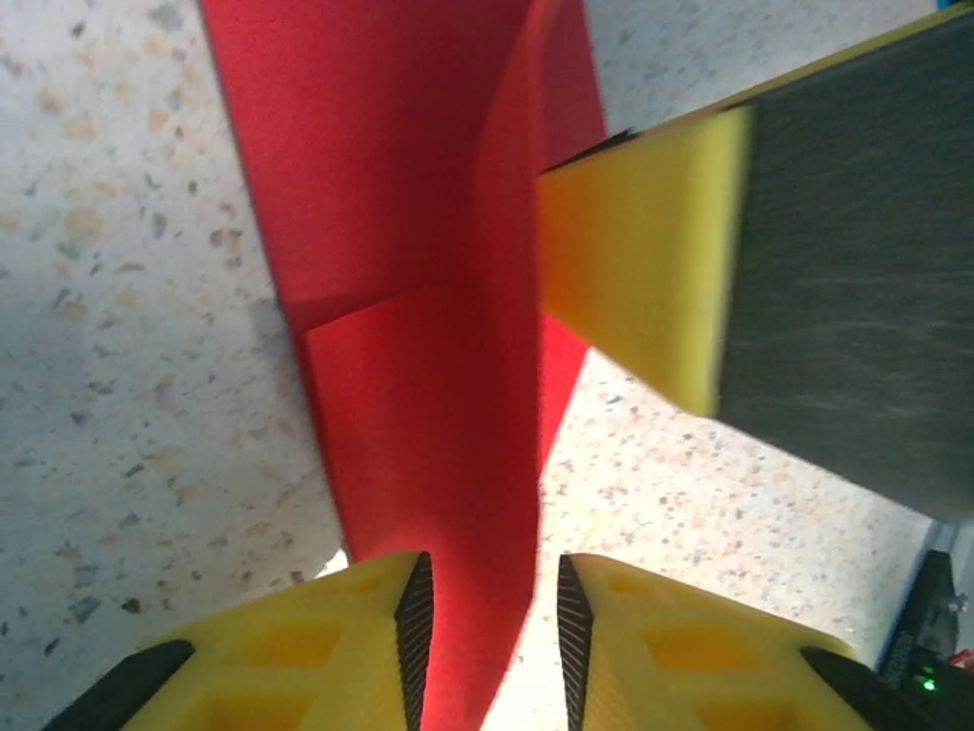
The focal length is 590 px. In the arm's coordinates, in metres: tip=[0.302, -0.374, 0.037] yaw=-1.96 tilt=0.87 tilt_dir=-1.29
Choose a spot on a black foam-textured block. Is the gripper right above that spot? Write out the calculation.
Black foam-textured block: at (846, 372)
Going straight down, the gripper lands at: (411, 550)
Offset right in the image ~ 0.010 m
Offset up in the image ~ 0.032 m
Image right, in the arm's axes = (cos(yaw), sin(yaw)) = (cos(-1.96), sin(-1.96)) = (-0.379, -0.925)
Image up, in the arm's axes = (-sin(yaw), cos(yaw)) = (0.925, -0.379)
Move = offset right * image right + offset up * image up = 0.010 * (-0.379, -0.925) + 0.032 * (0.925, -0.379) = (0.026, -0.021) m
Goal = tip + move = (0.302, -0.374) + (0.026, -0.021) = (0.328, -0.395) m
Length of the move = sqrt(0.026**2 + (-0.021)**2) = 0.033 m
Lined up (within 0.02 m)? 0.033 >= 0.02, so no
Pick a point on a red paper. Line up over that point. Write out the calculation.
Red paper: at (393, 133)
Going straight down, the gripper lands at: (411, 550)
Offset right in the image ~ -0.005 m
Offset up in the image ~ 0.077 m
Image right, in the arm's axes = (cos(yaw), sin(yaw)) = (cos(-1.96), sin(-1.96)) = (-0.379, -0.925)
Image up, in the arm's axes = (-sin(yaw), cos(yaw)) = (0.925, -0.379)
Move = offset right * image right + offset up * image up = -0.005 * (-0.379, -0.925) + 0.077 * (0.925, -0.379) = (0.073, -0.025) m
Goal = tip + move = (0.302, -0.374) + (0.073, -0.025) = (0.375, -0.399) m
Length of the move = sqrt(0.073**2 + (-0.025)**2) = 0.077 m
Lined up before moving (within 0.02 m)? 0.077 >= 0.02, so no
